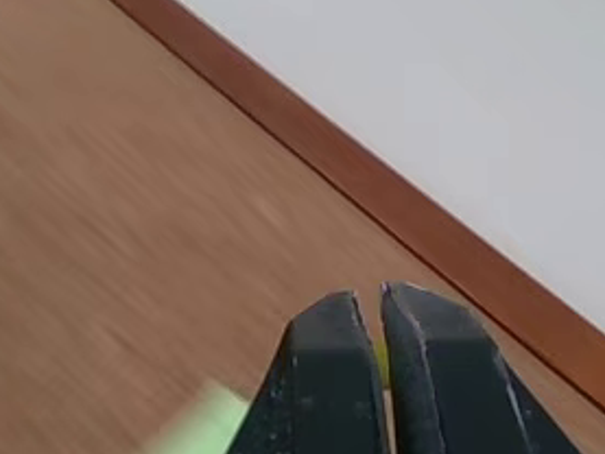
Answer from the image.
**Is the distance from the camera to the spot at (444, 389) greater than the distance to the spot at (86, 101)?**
Nope.

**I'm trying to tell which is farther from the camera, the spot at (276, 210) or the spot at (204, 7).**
The spot at (204, 7).

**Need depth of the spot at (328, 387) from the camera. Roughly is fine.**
7 cm.

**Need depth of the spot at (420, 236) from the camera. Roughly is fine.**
23 cm.

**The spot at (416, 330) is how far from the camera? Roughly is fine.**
8 cm.

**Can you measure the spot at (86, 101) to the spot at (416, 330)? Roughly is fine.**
20 cm.

